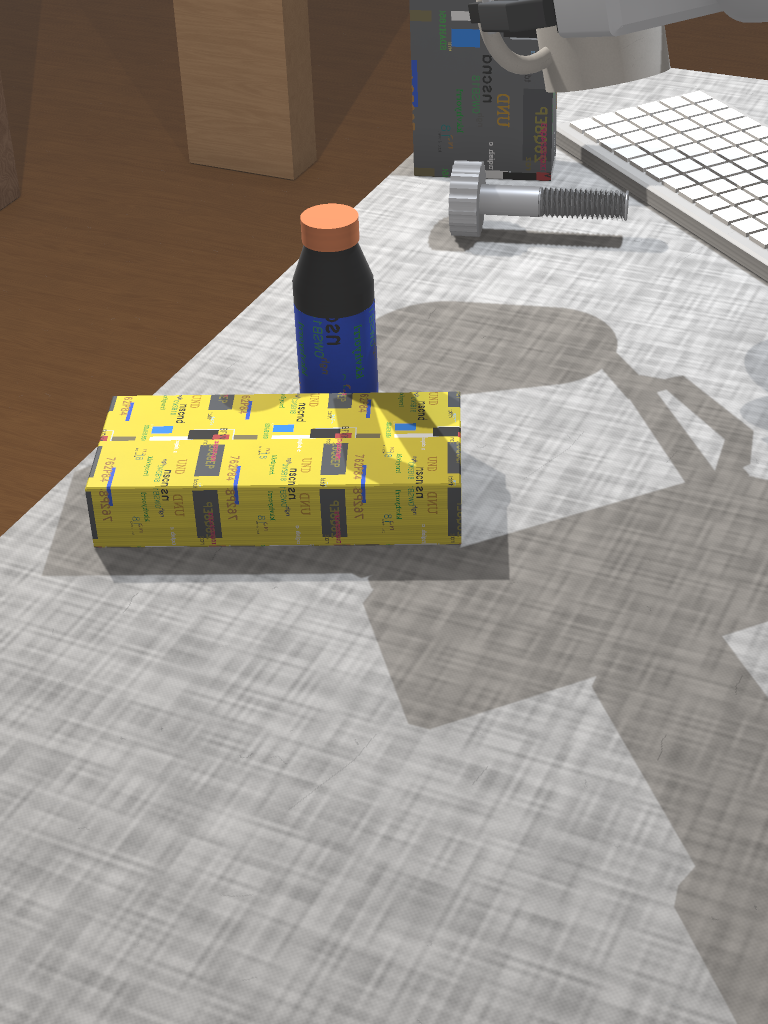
Q: What's the front-to-back distance from the box seen at (278,470) to the spot at (510,112), relative to the camera? Roughly is fine.
A: ~327 millimetres
Q: Along the viewing direction, how far away is the bottle seen at (334,305)? Roughly is fine.
A: ~933 millimetres
Q: What's the distance from my viewpoint to the bolt seen at (519,200)? Roughly is fine.
A: ~1146 millimetres
Q: Work out how far the spot at (311,457) is from the camera's viewpoint. Roughly is fine.
A: ~892 millimetres
Q: Find the distance between the spot at (245,519) and the camera. Roughly is fine.
A: ~884 millimetres
Q: Okay, how far behind the spot at (327,720) does the spot at (211,146) sit? Roughly is fine.
A: ~2108 millimetres
Q: Work out how far the spot at (83,451) is from the camera's viewpoint. Roughly is fine.
A: ~2228 millimetres
Q: The spot at (454,85) — depth? Roughly is fine.
A: ~1206 millimetres
